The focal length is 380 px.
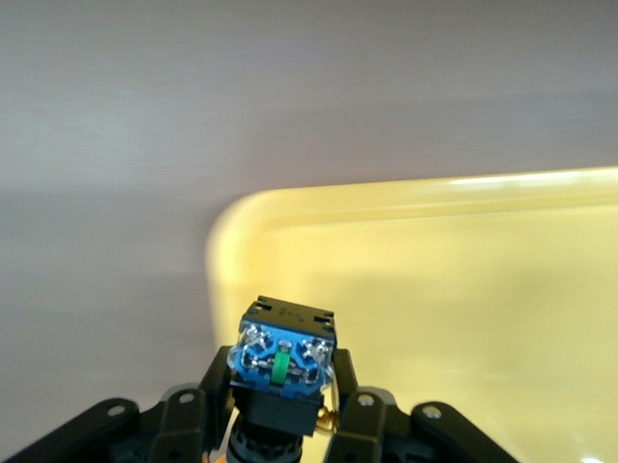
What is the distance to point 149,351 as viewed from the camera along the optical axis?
233 millimetres

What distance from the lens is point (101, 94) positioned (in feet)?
0.679

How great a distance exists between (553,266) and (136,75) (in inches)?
10.69

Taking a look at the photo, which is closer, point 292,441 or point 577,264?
point 292,441

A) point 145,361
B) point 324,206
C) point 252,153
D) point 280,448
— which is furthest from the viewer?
point 145,361

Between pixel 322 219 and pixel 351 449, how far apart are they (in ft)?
0.463

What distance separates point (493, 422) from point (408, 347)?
82mm

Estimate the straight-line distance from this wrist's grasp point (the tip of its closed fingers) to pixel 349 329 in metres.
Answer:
0.078

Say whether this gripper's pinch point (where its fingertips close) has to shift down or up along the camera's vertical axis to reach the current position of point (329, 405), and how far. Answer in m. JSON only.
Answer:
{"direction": "down", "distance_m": 0.020}

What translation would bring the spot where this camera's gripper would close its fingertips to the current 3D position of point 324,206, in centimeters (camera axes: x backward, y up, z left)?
(-2.8, 7.3, -1.8)

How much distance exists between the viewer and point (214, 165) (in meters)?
0.214

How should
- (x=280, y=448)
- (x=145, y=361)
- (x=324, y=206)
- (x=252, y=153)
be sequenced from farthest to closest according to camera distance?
(x=145, y=361)
(x=252, y=153)
(x=324, y=206)
(x=280, y=448)

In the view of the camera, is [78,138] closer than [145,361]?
Yes

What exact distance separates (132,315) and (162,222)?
0.205ft

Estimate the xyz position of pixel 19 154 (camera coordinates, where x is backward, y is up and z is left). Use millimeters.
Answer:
(-211, 45, 167)

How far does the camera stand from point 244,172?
21.5 centimetres

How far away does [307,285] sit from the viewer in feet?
0.747

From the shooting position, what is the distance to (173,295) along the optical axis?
227 mm

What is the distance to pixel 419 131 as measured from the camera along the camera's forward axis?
0.214 metres

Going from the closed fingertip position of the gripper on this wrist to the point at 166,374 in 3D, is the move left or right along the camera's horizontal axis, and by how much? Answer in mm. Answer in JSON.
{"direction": "left", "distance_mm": 81}

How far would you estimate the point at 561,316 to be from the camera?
9.30 inches

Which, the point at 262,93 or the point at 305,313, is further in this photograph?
the point at 262,93

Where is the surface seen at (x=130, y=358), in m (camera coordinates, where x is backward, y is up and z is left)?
(-0.234, -0.079, 0.114)

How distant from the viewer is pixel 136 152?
8.37 inches

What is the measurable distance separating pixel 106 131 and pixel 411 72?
0.175 metres

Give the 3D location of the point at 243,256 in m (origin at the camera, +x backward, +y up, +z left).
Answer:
(-0.205, -0.013, 0.037)

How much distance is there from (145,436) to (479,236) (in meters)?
0.200
